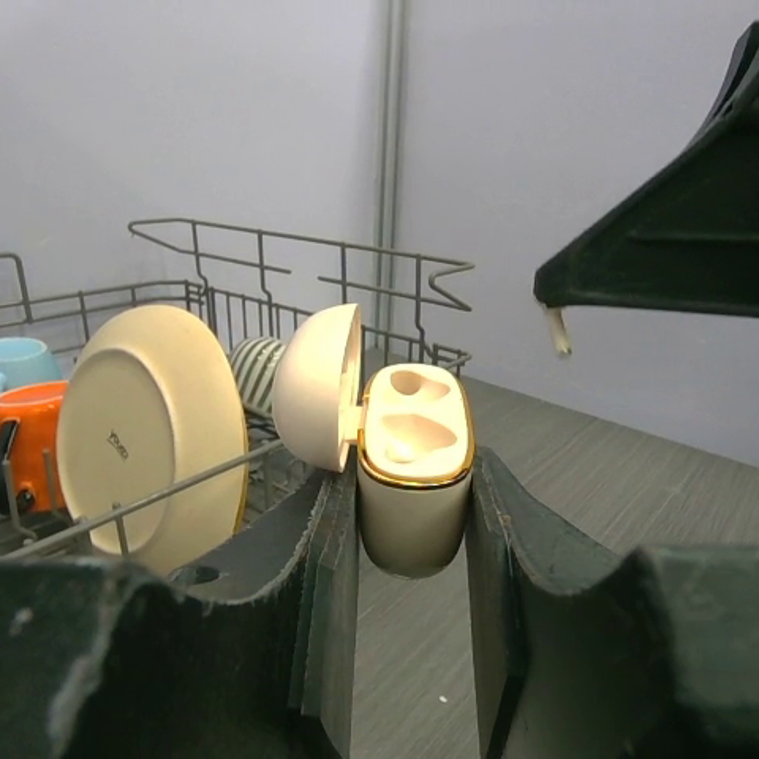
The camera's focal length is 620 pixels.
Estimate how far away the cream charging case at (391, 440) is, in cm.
12.3
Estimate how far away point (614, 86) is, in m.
0.768
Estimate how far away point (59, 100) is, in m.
0.623
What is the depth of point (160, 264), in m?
0.755
